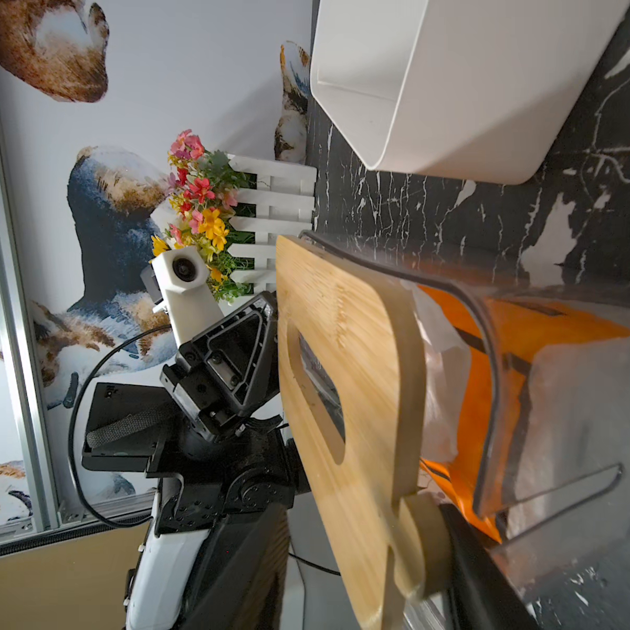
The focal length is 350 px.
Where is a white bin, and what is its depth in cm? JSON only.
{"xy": [448, 84], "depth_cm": 13.9}
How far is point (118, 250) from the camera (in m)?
0.56
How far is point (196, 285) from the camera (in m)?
0.31
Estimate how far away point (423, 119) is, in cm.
14.5
